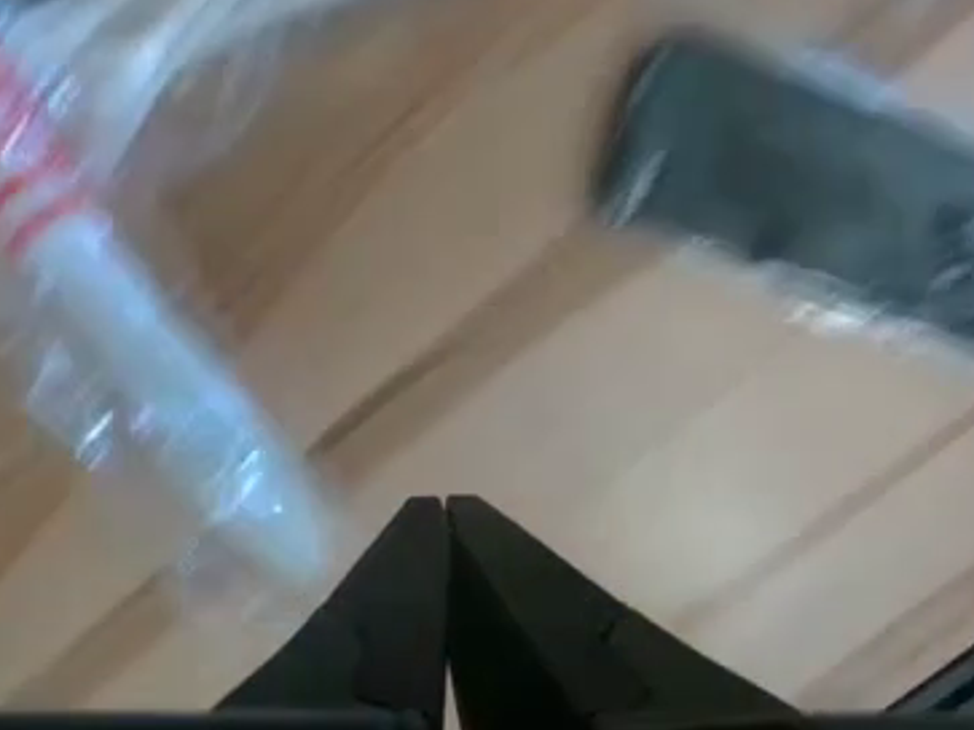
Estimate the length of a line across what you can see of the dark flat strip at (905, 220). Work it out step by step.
Real size ≈ 3.3 cm
Edges: (869, 317), (942, 124)
Size in the image = √((942 − 869)² + (317 − 124)²) = 206 px
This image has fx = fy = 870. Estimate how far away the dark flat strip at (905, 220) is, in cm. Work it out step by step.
Depth = focal length × real size ÷ size in the image = 870 × 3.3 ÷ 206 = 13.9 cm
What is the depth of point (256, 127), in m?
0.119
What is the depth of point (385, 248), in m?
0.129
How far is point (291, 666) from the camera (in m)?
0.063
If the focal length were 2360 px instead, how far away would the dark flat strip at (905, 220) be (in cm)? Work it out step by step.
Depth = focal length × real size ÷ size in the image = 2360 × 3.3 ÷ 206 = 37.8 cm
